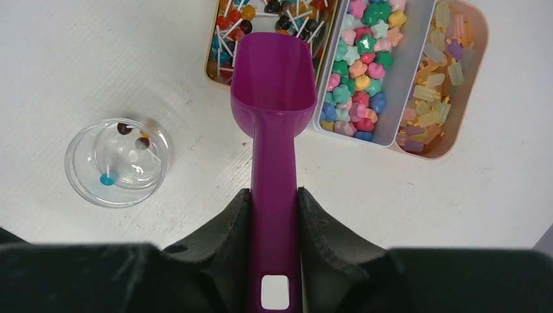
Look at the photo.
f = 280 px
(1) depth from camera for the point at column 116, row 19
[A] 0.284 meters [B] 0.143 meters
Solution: A
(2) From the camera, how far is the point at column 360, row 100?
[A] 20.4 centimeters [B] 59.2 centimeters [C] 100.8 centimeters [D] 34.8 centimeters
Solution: D
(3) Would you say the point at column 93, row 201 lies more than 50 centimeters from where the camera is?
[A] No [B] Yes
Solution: A
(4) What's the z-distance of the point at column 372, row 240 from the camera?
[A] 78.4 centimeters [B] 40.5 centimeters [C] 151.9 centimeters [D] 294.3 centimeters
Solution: B
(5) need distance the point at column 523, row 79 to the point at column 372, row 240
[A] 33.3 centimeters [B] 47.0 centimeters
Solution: A
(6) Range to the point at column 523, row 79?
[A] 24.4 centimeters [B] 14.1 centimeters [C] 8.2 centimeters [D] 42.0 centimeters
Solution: D
